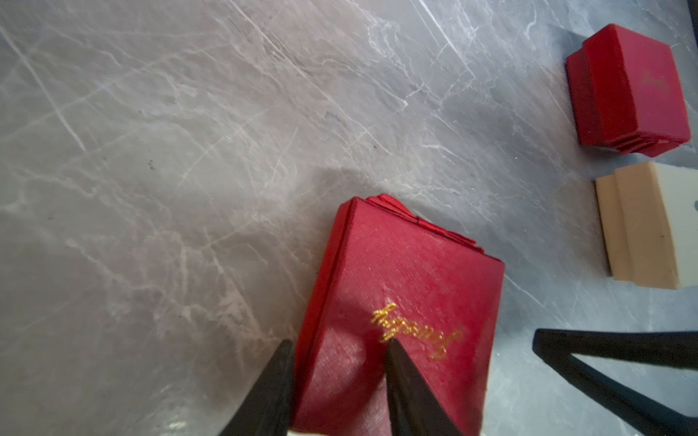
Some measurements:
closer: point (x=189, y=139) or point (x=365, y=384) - point (x=365, y=384)
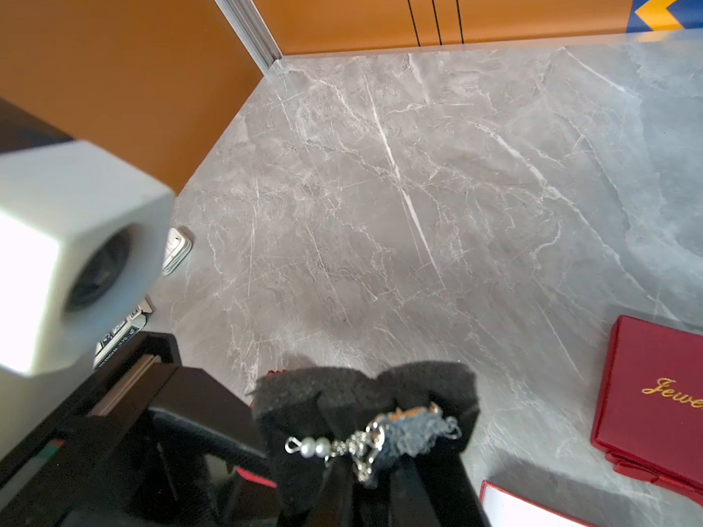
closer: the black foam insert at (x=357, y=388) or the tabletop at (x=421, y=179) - the black foam insert
